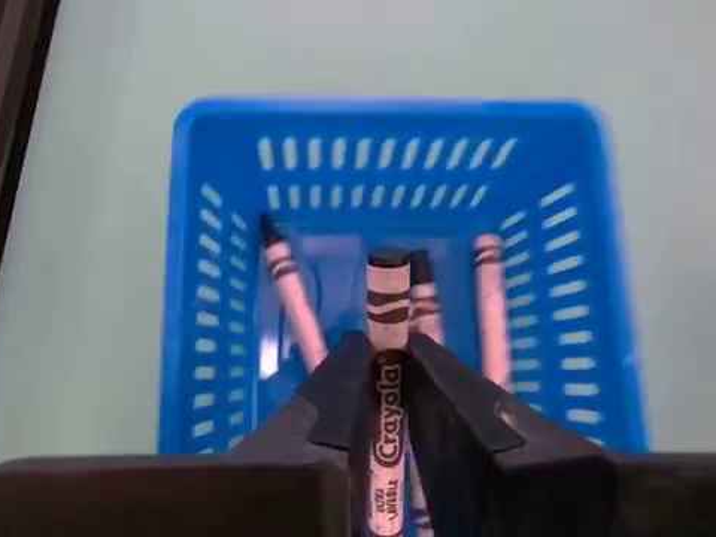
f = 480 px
camera to the blue basket at pixel (382,111) longer than camera to the grey-white crayon at pixel (382,418)?
yes
Can you tell if the spot at (440,88) is more than 20 inches away from the camera?
no
Depth to the spot at (437,145), please.
5.6 inches
What's the z-distance of the spot at (379,217) from the camera?
7.0 inches
